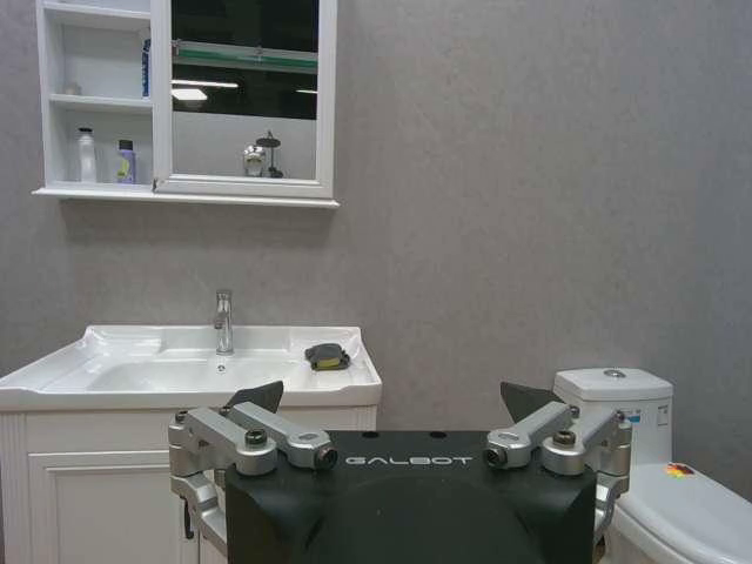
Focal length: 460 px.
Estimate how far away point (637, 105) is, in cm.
140.1
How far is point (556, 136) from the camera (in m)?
1.385
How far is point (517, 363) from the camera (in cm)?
146.4
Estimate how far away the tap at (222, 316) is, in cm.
130.2
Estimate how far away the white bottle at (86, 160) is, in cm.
117.6
